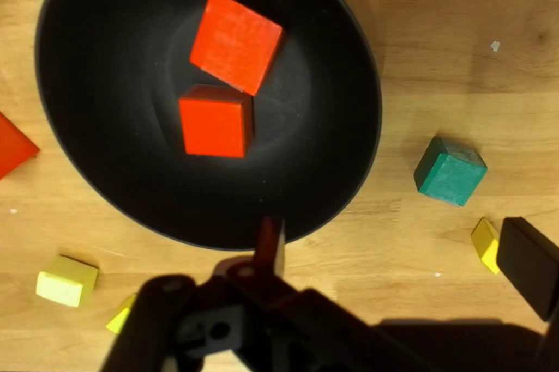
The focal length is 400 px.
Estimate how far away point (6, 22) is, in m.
0.243
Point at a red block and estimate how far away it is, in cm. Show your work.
Position in the image: (238, 36)
Edges: (199, 27), (271, 61)
Size in the image = sqrt((271 - 199)^2 + (61 - 27)^2) = 80 px
Real size: about 4.0 cm
Distance from the camera = focal length * real size / size in the image = 400 * 4.0 / 80 = 20.0 cm
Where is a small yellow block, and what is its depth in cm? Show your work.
Position in the image: (66, 279)
Edges: (58, 302), (73, 260)
Size in the image = sqrt((73 - 58)^2 + (302 - 260)^2) = 45 px
Real size: about 3.5 cm
Distance from the camera = focal length * real size / size in the image = 400 * 3.5 / 45 = 31.1 cm
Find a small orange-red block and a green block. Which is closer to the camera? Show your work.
Small orange-red block: pixel (214, 105), depth: about 23.2 cm
Green block: pixel (451, 169), depth: about 25.6 cm
Comparison: 23.2 < 25.6
Closer to the camera: small orange-red block
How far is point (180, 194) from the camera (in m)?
0.266
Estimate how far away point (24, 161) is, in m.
0.281
